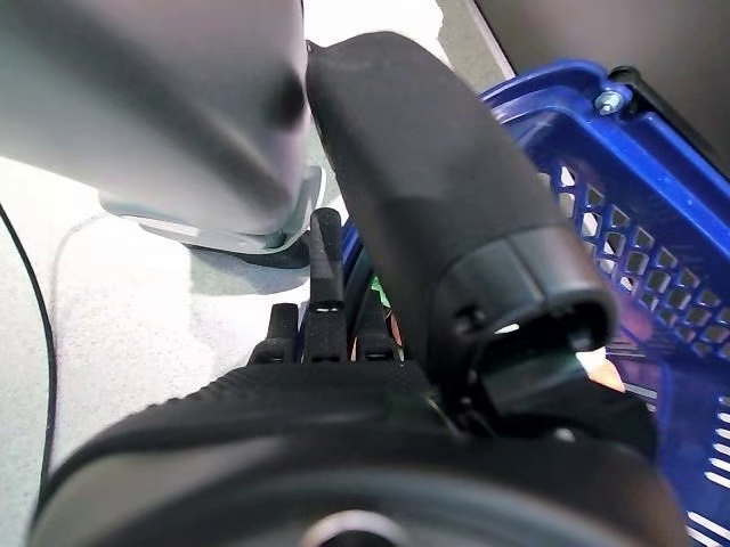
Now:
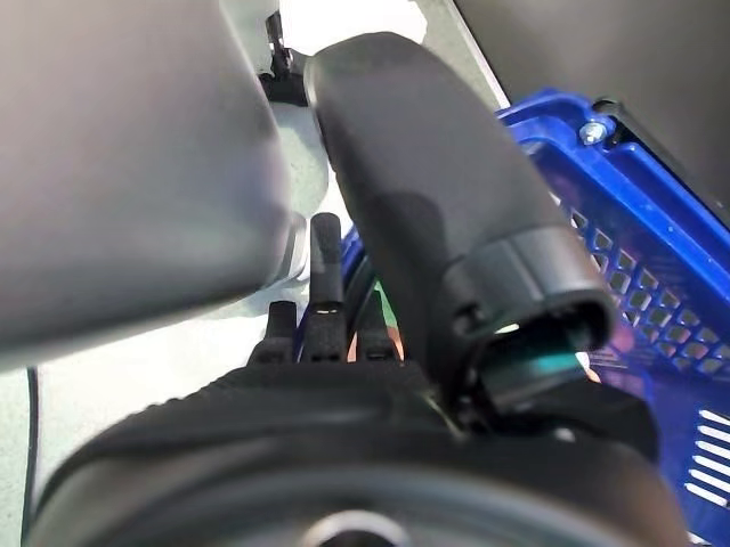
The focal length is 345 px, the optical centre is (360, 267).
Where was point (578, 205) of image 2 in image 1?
[594, 180]
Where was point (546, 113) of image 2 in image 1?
[560, 83]
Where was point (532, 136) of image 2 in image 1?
[545, 106]
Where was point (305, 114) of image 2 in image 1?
hidden
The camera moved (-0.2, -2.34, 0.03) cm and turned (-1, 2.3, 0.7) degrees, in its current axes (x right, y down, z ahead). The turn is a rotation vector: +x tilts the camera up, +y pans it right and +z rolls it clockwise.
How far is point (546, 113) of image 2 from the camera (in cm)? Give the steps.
Same point in image 1: (560, 83)
Lens distortion: small
Without the rotation = (560, 83) rotated by (1, -2.3, -0.7) degrees = (541, 77)
Shift in y = 77 - 113 = -36 px
Pixels from centre = 77 - 267 = -190 px
Depth = (focal length * move down - pixels from centre * move ahead) / shift = (345 * (-2.34) - (-190) * 0.03) / (-36) = (-807.3 - (-5.7)) / (-36) = -801.6 / (-36) = 22.3 cm
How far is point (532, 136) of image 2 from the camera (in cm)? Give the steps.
Same point in image 1: (545, 106)
Lens distortion: small
Without the rotation = (545, 106) rotated by (1, -2.3, -0.7) degrees = (527, 100)
Shift in y = 100 - 136 = -36 px
Pixels from centre = 100 - 267 = -167 px
Depth = (focal length * move down - pixels from centre * move ahead) / shift = (345 * (-2.34) - (-167) * 0.03) / (-36) = (-807.3 - (-5.01)) / (-36) = -802.29 / (-36) = 22.3 cm
